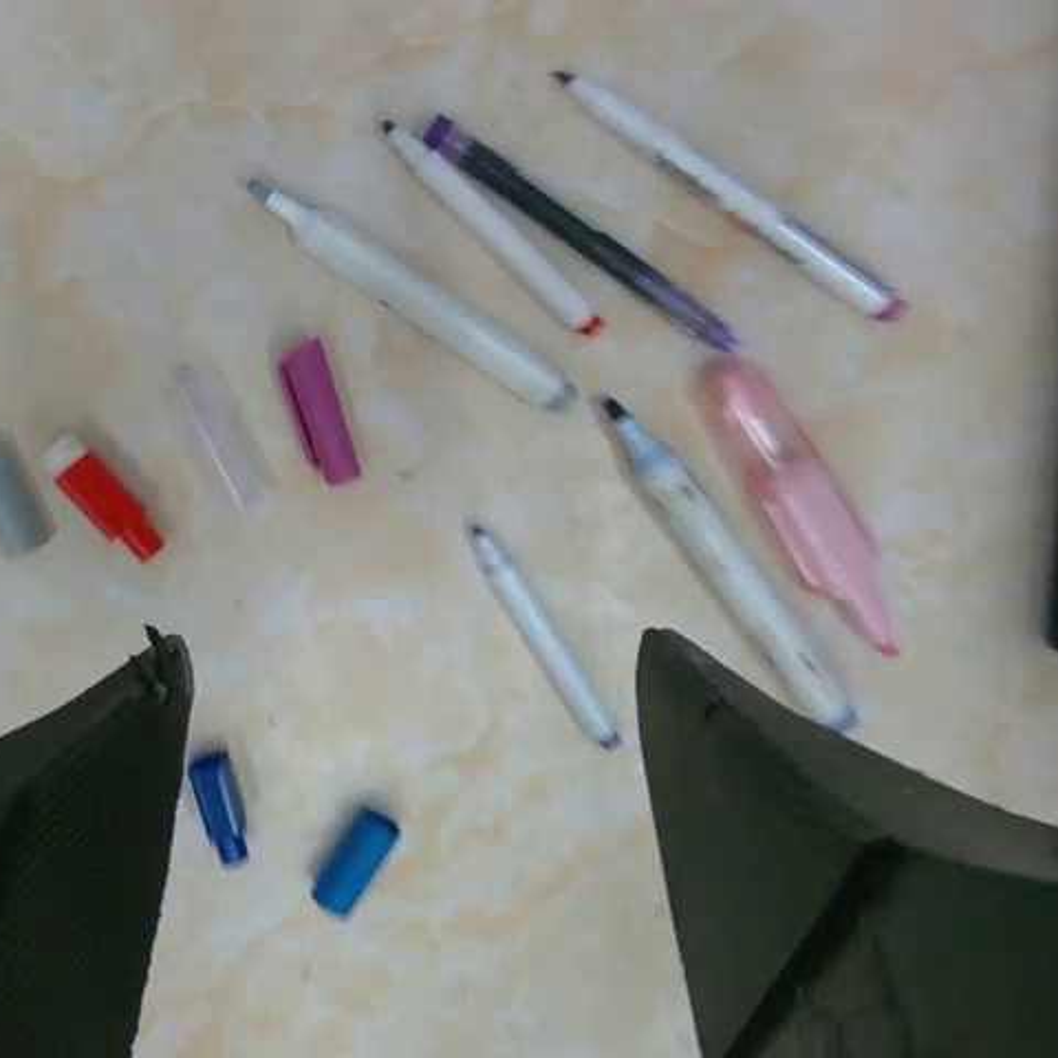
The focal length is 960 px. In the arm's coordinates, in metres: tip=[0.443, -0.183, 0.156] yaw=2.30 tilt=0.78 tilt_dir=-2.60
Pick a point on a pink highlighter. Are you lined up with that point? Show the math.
Pink highlighter: pixel (765, 446)
Spot straight below the gripper: (332, 543)
Error right in the image ≈ 0.135 m
Error up in the image ≈ 0.030 m
Image right, in the arm's axes = (cos(yaw), sin(yaw)) = (cos(2.30), sin(2.30)) = (-0.666, 0.746)
Image up, in the arm's axes = (-sin(yaw), cos(yaw)) = (-0.746, -0.666)
Move = error right × image right + error up × image up = 0.135 × (-0.666, 0.746) + 0.030 × (-0.746, -0.666) = (-0.112, 0.081) m
Goal = tip + move = (0.443, -0.183) + (-0.112, 0.081) = (0.331, -0.102) m
Length of the move = √((-0.112)² + 0.081²) = 0.138 m
Lined up (within 0.02 m)? 0.138 ≥ 0.02, so no
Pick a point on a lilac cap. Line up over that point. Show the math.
Lilac cap: pixel (305, 373)
Spot straight below the gripper: (332, 543)
Error right in the image ≈ -0.008 m
Error up in the image ≈ 0.050 m
Image right, in the arm's axes = (cos(yaw), sin(yaw)) = (cos(2.30), sin(2.30)) = (-0.666, 0.746)
Image up, in the arm's axes = (-sin(yaw), cos(yaw)) = (-0.746, -0.666)
Move = error right × image right + error up × image up = -0.008 × (-0.666, 0.746) + 0.050 × (-0.746, -0.666) = (-0.032, -0.039) m
Goal = tip + move = (0.443, -0.183) + (-0.032, -0.039) = (0.411, -0.222) m
Length of the move = √((-0.032)² + (-0.039)²) = 0.050 m
Lined up before moving (within 0.02 m)? 0.050 ≥ 0.02, so no
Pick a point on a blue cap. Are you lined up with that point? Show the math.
Blue cap: pixel (349, 869)
Spot straight below the gripper: (332, 543)
Error right in the image ≈ 0.003 m
Error up in the image ≈ -0.100 m
Image right, in the arm's axes = (cos(yaw), sin(yaw)) = (cos(2.30), sin(2.30)) = (-0.666, 0.746)
Image up, in the arm's axes = (-sin(yaw), cos(yaw)) = (-0.746, -0.666)
Move = error right × image right + error up × image up = 0.003 × (-0.666, 0.746) + (-0.100) × (-0.746, -0.666) = (0.073, 0.069) m
Goal = tip + move = (0.443, -0.183) + (0.073, 0.069) = (0.516, -0.114) m
Length of the move = √(0.073² + 0.069²) = 0.100 m
Lined up (within 0.02 m)? 0.100 ≥ 0.02, so no
